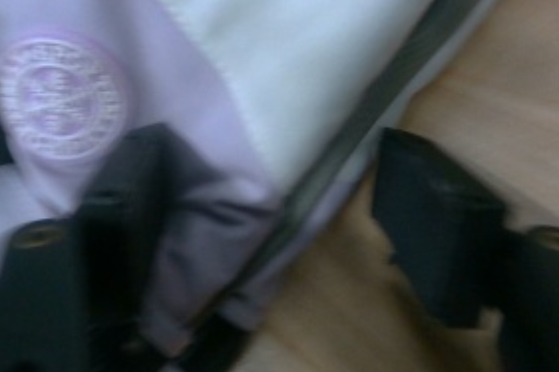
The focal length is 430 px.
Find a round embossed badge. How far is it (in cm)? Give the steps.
Position in the image: (60, 90)
Opposite edges: (62, 40), (62, 158)
Size in pixels = 158 - 40 = 118 px
Real size ~ 2.9 cm
Distance = focal length * real size / size in pixels = 430 * 2.9 / 118 = 10.6 cm
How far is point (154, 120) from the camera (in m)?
0.095
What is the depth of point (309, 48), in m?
0.087
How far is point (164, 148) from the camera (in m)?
0.090
